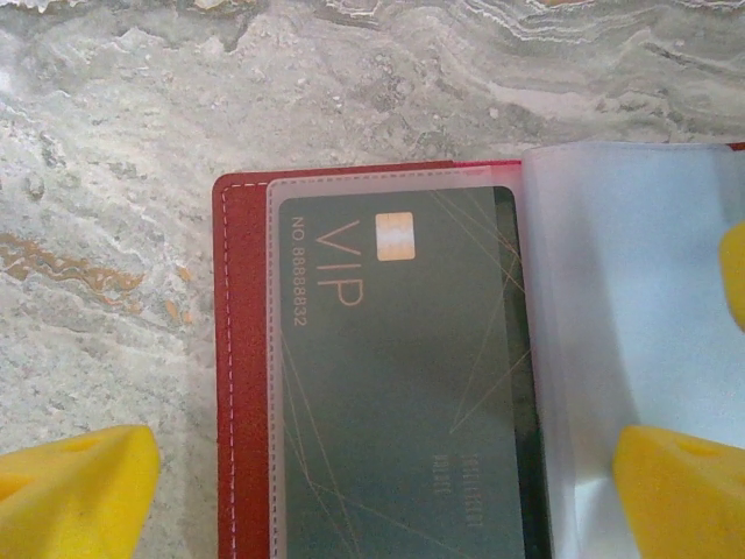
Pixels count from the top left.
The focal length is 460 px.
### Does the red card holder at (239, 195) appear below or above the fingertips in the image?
Above

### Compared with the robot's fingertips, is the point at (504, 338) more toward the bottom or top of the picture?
Top

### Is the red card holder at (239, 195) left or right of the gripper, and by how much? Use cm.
Left by 3.6 cm

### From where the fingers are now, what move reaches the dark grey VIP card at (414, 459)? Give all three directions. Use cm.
Right by 0.7 cm / down by 0.6 cm / forward by 0.4 cm

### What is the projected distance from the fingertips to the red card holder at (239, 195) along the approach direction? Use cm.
4.2 cm

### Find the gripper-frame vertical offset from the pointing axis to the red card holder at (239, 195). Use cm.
Up by 4.2 cm

